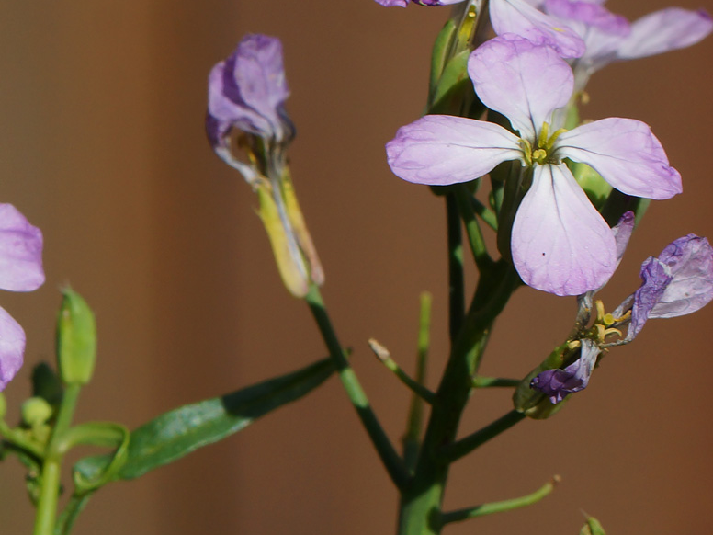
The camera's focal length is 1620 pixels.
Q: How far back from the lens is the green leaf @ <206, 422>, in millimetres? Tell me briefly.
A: Its depth is about 129 mm.
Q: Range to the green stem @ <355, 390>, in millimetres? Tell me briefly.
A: It's 121 mm away.
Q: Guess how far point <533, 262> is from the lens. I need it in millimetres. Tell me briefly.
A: The camera is 108 mm from point <533, 262>.
